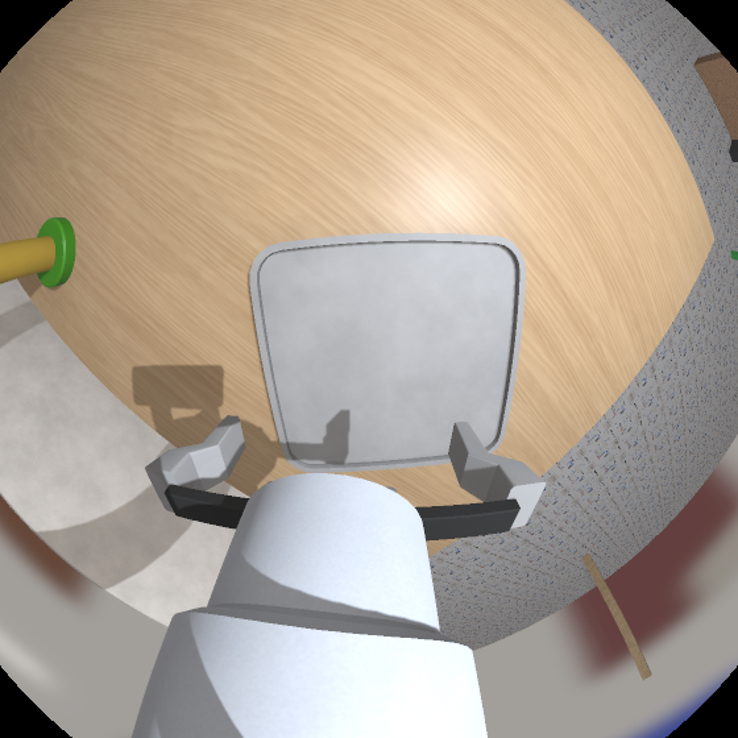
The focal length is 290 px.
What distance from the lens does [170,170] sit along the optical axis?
0.633 feet

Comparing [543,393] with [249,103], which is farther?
[543,393]

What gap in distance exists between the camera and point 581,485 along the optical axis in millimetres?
1314

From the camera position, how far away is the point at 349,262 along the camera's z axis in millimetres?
239

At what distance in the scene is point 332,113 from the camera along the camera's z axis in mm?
187

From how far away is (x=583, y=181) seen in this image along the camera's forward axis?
0.678 ft

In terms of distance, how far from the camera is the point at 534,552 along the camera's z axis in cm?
156.6

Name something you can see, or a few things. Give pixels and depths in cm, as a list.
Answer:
- tray (388, 344): 26.8 cm

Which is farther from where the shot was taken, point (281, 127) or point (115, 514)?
point (115, 514)

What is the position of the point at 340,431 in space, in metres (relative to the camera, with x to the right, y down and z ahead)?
(-0.030, 0.065, 0.302)

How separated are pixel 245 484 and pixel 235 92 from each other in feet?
1.44

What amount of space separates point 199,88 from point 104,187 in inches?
5.84

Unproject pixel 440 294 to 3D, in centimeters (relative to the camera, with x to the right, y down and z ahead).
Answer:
(6.4, -6.6, 25.2)

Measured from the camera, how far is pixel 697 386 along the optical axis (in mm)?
1125

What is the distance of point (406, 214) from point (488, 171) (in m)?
0.09

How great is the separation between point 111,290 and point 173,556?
44.9 cm

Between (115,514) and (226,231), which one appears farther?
(115,514)

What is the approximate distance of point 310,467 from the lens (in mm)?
313
